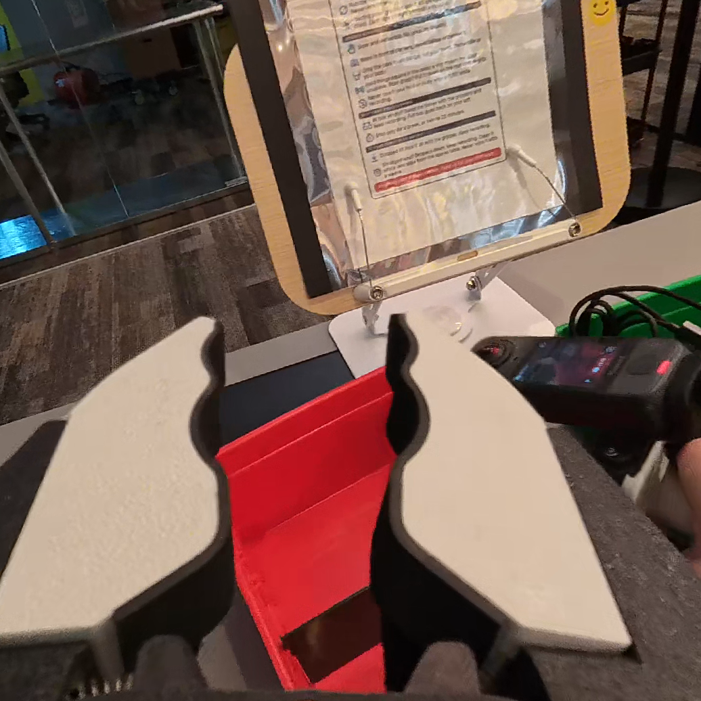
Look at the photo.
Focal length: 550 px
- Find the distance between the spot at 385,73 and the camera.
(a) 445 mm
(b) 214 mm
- (a)
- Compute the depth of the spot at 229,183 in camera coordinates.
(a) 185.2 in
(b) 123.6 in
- (b)
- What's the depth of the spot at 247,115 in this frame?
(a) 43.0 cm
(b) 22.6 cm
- (a)
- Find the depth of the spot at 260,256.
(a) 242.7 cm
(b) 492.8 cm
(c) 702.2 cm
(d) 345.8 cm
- (a)
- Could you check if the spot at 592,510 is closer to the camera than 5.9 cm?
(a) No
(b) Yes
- (a)
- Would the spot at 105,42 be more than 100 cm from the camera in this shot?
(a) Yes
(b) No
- (a)
